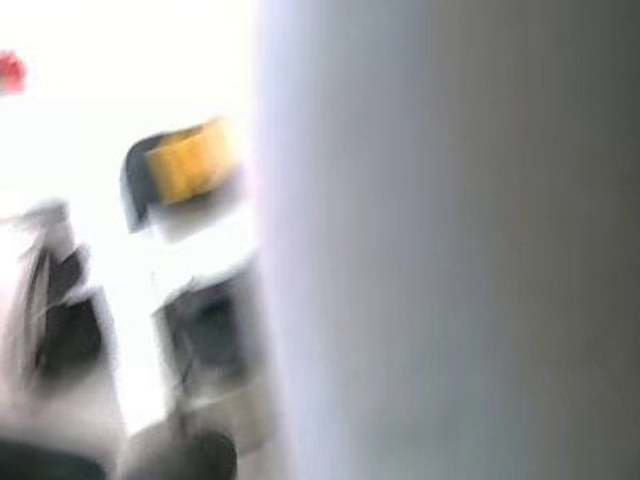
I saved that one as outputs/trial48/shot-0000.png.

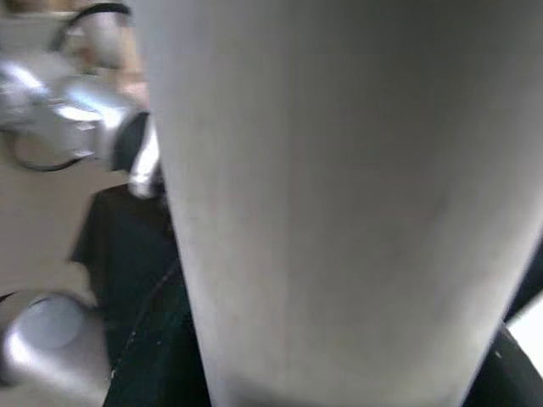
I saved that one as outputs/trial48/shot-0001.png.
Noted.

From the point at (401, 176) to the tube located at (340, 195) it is 0.8 centimetres.
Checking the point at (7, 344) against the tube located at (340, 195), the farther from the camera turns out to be the point at (7, 344).
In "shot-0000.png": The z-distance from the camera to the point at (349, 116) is 9.5 centimetres.
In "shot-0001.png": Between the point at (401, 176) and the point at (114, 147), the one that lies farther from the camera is the point at (114, 147).
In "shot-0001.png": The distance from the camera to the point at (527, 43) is 3.8 centimetres.
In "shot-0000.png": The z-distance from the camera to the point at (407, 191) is 9.3 centimetres.
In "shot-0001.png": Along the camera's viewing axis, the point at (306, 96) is 4.2 centimetres out.
